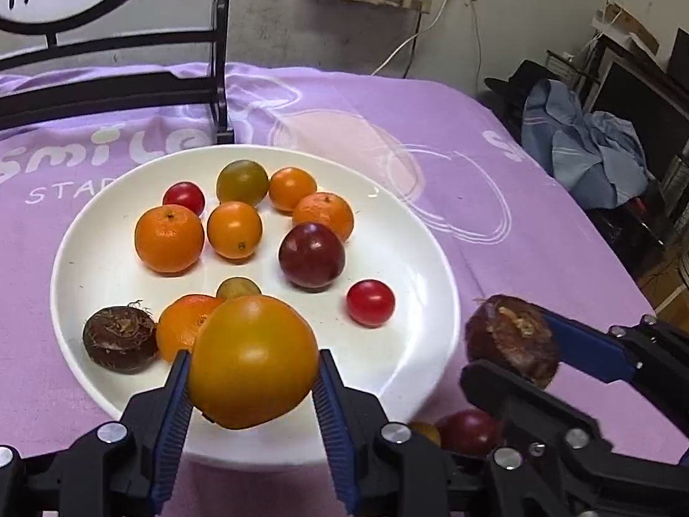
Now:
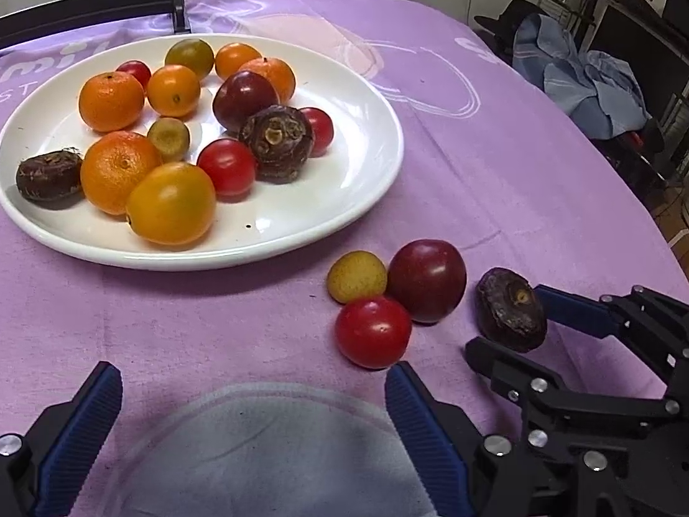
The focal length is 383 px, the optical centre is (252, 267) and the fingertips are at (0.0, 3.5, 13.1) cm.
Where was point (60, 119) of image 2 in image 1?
[111, 249]
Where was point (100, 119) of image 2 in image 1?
[160, 262]
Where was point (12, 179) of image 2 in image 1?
[76, 333]
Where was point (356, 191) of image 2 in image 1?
[416, 371]
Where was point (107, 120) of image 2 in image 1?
[167, 263]
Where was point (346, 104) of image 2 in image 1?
[398, 246]
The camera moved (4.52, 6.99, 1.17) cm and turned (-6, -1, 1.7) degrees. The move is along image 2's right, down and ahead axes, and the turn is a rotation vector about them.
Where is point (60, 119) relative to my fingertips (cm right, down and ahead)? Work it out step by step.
In image 1: (111, 249)
Lens distortion: too large to triangulate
Estimated depth ≈ 23.9 cm
Right of the camera ≈ -14.0 cm
Down from the camera ≈ -10.8 cm
From the fingertips = (right, down, depth) − fingertips = (-14.0, -10.8, 23.9) − (0.0, 3.5, 13.1) = (-14.0, -14.3, 10.8) cm
Would the fingertips close on that exact spot? no
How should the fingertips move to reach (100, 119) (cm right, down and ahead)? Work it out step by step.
In image 1: (160, 262)
Lens distortion: too large to triangulate
Estimated depth ≈ 22.2 cm
Right of the camera ≈ -9.9 cm
Down from the camera ≈ -9.6 cm
From the fingertips = (right, down, depth) − fingertips = (-9.9, -9.6, 22.2) − (0.0, 3.5, 13.1) = (-9.9, -13.1, 9.1) cm
Would the fingertips close on that exact spot? no
